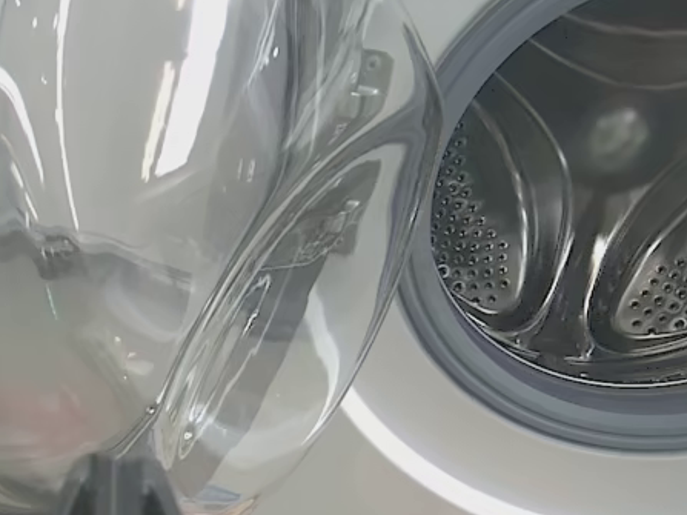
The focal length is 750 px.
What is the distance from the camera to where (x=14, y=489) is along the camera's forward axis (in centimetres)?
24.4

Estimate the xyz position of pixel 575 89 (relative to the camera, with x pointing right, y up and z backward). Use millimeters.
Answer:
(220, 159, -873)

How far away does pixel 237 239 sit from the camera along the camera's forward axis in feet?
0.916

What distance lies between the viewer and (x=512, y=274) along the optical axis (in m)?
0.929

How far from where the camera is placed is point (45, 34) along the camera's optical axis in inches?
8.46

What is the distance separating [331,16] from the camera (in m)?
0.296

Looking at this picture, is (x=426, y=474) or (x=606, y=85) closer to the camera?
(x=426, y=474)

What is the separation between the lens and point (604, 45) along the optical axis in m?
0.846

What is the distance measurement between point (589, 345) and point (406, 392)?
0.384 meters

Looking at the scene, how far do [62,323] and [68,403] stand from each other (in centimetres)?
3.1

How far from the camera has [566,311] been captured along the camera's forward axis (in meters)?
0.918

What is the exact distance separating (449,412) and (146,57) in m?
0.422

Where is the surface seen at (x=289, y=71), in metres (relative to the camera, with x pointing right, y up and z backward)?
(-0.020, 0.063, -0.281)

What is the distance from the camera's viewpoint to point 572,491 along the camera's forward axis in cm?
58.7

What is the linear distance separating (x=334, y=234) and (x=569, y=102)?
61.0cm

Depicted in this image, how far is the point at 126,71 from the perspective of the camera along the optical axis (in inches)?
9.10

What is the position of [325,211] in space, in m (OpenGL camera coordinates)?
(-0.008, 0.017, -0.317)

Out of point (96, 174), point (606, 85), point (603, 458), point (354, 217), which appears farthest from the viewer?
point (606, 85)

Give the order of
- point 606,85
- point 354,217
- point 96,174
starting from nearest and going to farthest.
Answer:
point 96,174 → point 354,217 → point 606,85

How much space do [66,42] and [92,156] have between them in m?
0.033

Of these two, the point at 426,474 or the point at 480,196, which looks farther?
the point at 480,196

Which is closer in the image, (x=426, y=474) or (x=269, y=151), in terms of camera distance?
(x=269, y=151)

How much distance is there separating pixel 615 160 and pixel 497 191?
0.114 m
